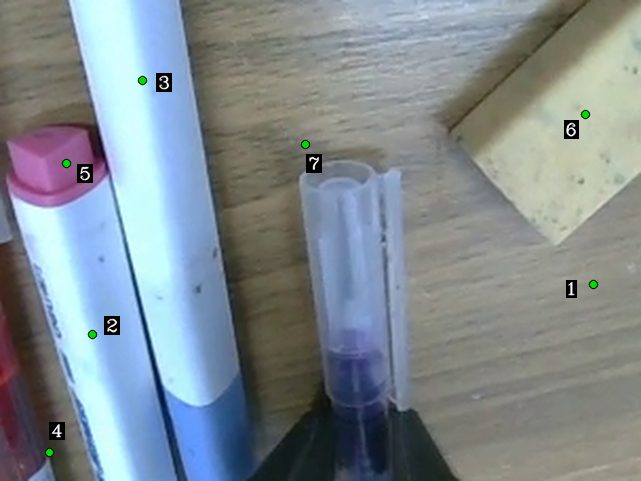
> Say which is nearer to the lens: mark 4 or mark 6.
Mark 6
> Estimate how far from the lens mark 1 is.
5.6 inches
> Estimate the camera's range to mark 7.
4.8 inches
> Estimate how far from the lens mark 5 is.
4.4 inches
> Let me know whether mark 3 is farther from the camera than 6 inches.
No
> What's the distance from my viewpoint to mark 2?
4.8 inches
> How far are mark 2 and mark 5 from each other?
1.0 inches
